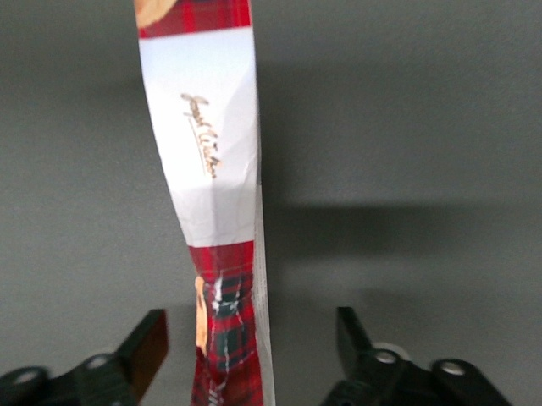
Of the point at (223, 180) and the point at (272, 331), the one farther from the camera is the point at (272, 331).
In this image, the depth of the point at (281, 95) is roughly 19.2 cm.
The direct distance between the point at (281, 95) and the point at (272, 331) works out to 14.1 cm.
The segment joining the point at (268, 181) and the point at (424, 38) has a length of 12.3 cm.
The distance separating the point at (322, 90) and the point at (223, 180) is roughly 12.2 cm.
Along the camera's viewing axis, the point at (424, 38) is 18.9 cm out.
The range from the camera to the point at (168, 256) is 19.5 cm.
